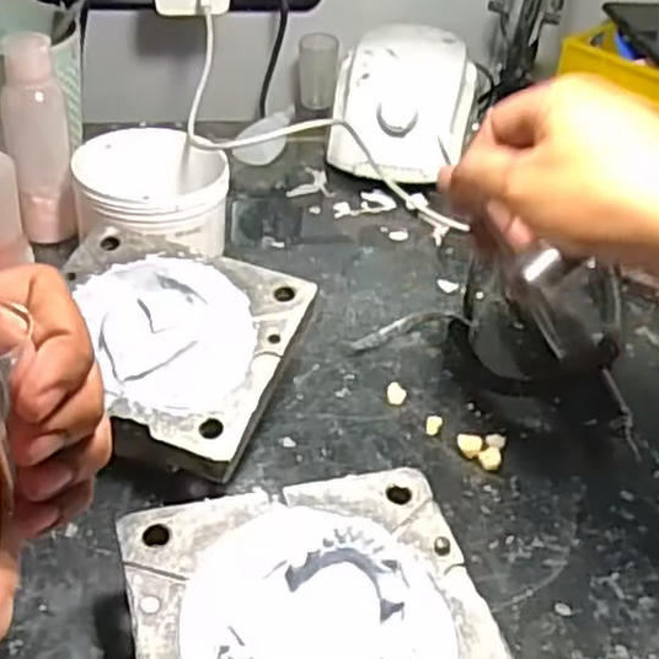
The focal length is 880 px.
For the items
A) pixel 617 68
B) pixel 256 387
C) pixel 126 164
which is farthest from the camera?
pixel 617 68

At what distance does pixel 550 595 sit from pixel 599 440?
109mm

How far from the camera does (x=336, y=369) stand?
488 mm

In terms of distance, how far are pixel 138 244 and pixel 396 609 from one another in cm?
23.7

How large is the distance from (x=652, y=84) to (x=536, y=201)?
38.2 centimetres

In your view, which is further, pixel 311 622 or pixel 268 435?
pixel 268 435

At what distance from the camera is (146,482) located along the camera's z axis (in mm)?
400

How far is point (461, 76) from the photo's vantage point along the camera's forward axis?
0.661 metres

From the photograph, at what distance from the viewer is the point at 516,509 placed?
42.2 centimetres

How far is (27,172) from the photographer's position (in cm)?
52.0

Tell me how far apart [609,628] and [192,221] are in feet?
1.013

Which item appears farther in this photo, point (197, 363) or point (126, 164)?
point (126, 164)

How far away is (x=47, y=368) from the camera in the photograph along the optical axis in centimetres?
24.1

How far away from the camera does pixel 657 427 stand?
0.480 metres

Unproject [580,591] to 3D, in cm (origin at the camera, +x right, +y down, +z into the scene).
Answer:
(11.0, 11.5, 38.8)

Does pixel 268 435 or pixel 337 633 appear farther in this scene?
pixel 268 435

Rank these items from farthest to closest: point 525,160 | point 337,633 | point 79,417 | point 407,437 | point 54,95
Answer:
point 54,95 > point 407,437 > point 525,160 > point 337,633 > point 79,417

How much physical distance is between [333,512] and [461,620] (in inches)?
2.59

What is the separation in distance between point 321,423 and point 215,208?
15.5 centimetres

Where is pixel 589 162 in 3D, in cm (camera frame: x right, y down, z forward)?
(9.6, -6.1, 33.1)

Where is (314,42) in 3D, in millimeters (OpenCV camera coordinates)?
(-12, -223, 687)

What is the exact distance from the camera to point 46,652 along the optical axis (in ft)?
1.093

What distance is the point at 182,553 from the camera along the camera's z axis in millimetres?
328
